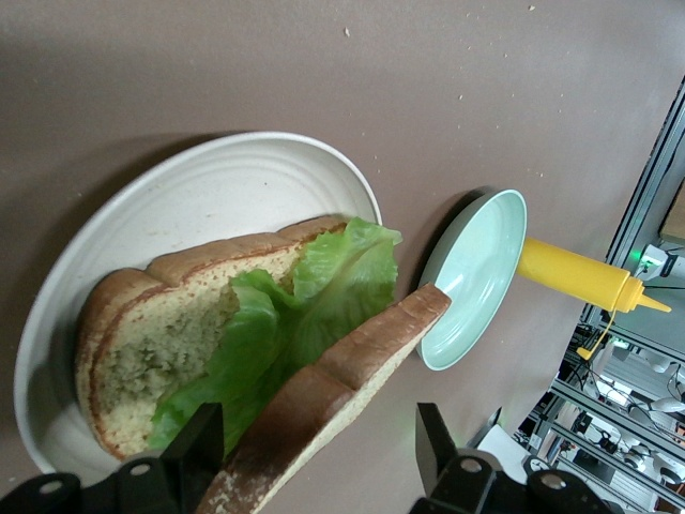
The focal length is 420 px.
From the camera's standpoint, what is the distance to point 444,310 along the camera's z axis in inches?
8.66

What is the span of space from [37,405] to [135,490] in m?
0.09

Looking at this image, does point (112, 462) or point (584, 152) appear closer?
point (112, 462)

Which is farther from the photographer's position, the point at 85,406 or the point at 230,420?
the point at 230,420

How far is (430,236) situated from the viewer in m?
0.38

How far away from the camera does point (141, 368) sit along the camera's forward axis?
0.594ft

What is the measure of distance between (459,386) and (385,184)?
431mm

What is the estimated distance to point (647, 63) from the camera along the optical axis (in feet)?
2.40

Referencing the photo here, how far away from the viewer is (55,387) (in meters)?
0.16

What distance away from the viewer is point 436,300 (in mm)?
219

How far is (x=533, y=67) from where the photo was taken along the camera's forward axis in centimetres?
40.2

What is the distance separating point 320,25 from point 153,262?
142 millimetres

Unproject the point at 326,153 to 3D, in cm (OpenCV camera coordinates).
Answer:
(-1.0, -5.6, 21.7)

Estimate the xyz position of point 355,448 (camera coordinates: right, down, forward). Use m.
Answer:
(0.010, 0.193, 0.428)

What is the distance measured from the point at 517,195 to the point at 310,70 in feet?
0.94

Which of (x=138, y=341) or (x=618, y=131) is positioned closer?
(x=138, y=341)

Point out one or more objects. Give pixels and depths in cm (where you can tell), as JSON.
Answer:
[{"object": "plate", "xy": [237, 182], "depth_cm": 19.6}, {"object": "top slice", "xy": [317, 446]}]

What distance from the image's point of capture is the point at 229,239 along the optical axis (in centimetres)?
21.0
